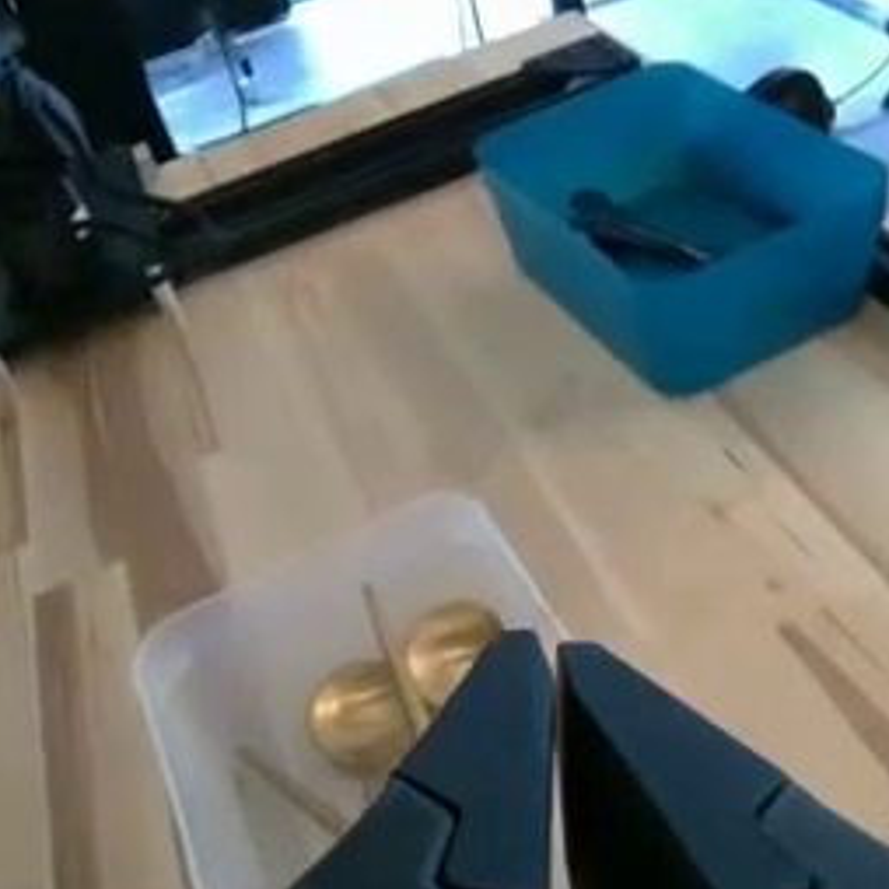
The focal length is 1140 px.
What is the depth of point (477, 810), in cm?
6.9
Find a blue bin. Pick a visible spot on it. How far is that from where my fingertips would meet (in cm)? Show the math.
Where the fingertips would meet: at (577, 679), depth ≈ 10.9 cm
Blue bin: at (736, 176), depth ≈ 58.9 cm
Forward = object depth − fingertip depth = 58.9 − 10.9 = 48.0 cm
Right of the fingertips ≈ 13.0 cm
Down from the fingertips ≈ -18.0 cm
Total distance = √(forward² + right² + down²) = √(48.0² + 13.0² + (-18.0)²) = 52.9 cm
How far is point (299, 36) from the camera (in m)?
3.334
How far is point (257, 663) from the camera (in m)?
0.403
